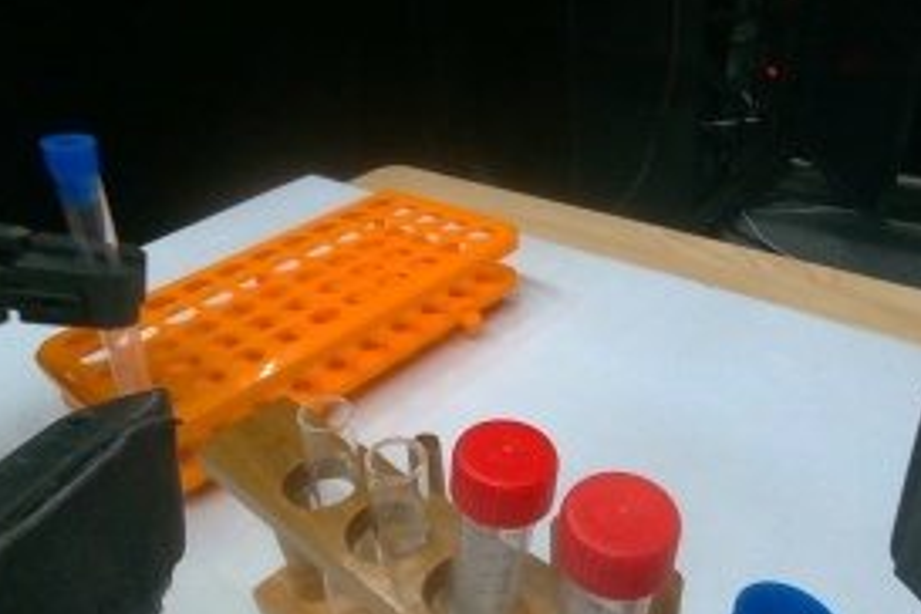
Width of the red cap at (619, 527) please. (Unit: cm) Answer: 2.0 cm.
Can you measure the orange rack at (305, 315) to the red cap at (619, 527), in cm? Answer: 26.9 cm.
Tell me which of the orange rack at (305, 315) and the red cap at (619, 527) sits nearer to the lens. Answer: The red cap.
